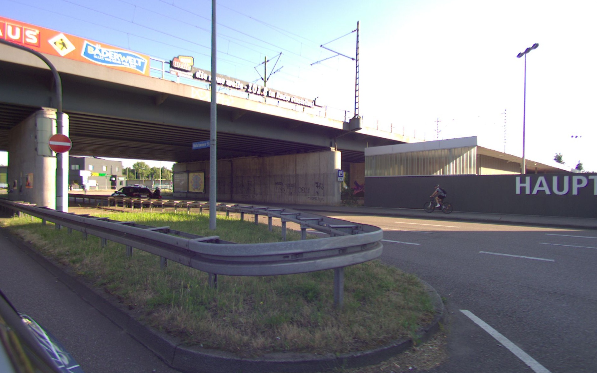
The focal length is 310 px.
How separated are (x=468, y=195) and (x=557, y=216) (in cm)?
464

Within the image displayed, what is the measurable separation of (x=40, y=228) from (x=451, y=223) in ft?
55.6

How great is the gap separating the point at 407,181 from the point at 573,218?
9544mm

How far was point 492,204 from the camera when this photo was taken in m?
19.7

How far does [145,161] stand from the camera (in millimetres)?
41825

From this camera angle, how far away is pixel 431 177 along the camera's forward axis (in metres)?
22.2

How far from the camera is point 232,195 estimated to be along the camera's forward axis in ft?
117

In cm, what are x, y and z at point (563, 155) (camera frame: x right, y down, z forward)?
(5748, -616, 6618)

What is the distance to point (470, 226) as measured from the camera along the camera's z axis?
14228mm

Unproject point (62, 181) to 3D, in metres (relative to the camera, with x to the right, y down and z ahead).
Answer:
(-10.78, -0.20, 14.45)

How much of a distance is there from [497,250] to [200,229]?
804 centimetres

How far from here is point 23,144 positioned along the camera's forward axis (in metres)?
15.8

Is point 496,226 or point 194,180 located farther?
point 194,180

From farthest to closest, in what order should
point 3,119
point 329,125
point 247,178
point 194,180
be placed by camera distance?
point 194,180 > point 247,178 > point 329,125 > point 3,119

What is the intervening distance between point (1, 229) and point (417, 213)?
66.9ft

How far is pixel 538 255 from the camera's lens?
751 centimetres

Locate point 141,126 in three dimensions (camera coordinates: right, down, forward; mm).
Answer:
(-9461, -3538, 19334)

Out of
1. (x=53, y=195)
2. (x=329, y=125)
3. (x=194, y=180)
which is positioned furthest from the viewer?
(x=194, y=180)

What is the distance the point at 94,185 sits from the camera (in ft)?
239

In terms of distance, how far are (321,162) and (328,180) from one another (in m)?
1.77

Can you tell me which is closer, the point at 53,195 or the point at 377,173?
the point at 53,195

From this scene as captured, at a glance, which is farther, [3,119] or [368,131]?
[368,131]

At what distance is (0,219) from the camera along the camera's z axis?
13.8 metres
